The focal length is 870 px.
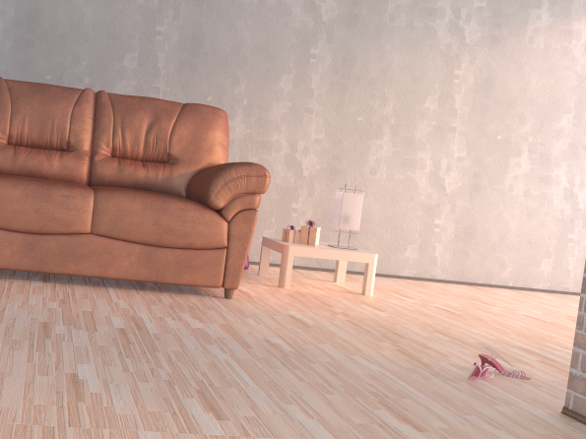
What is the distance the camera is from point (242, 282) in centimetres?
487

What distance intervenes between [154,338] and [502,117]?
13.4 ft

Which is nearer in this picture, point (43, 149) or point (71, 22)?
point (43, 149)

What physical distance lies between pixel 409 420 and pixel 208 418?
0.56 meters

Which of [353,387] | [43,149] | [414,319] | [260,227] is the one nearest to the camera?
[353,387]

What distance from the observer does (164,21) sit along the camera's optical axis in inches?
222

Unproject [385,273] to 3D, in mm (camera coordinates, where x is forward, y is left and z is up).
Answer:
(6193, -643, -377)

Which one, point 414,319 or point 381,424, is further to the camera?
point 414,319

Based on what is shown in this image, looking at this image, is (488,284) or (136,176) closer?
(136,176)

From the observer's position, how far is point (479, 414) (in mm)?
2483

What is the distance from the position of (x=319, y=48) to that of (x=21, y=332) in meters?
3.68

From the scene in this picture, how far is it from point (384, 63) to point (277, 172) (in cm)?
106

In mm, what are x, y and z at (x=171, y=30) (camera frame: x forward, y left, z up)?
(5657, 789, 1234)

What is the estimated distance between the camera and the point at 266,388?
2455 millimetres

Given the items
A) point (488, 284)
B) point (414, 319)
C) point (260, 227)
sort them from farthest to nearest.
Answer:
1. point (488, 284)
2. point (260, 227)
3. point (414, 319)

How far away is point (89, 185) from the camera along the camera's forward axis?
4.52m

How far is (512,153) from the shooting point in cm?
639

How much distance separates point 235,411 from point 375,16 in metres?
4.35

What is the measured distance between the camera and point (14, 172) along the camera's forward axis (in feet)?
14.2

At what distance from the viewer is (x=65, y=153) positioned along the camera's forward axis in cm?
448

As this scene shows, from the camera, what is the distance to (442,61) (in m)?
6.19

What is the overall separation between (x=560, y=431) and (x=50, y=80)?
13.3 ft

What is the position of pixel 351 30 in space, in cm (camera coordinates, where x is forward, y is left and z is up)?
(599, -39, 128)
